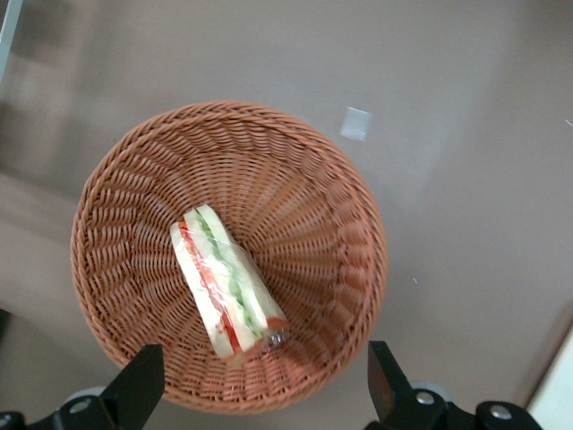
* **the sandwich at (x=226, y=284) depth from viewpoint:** 11.1 inches.
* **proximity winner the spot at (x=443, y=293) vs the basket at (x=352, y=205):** The basket at (x=352, y=205).
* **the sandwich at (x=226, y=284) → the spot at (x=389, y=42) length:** 11.2 inches.
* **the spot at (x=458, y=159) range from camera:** 14.1 inches.
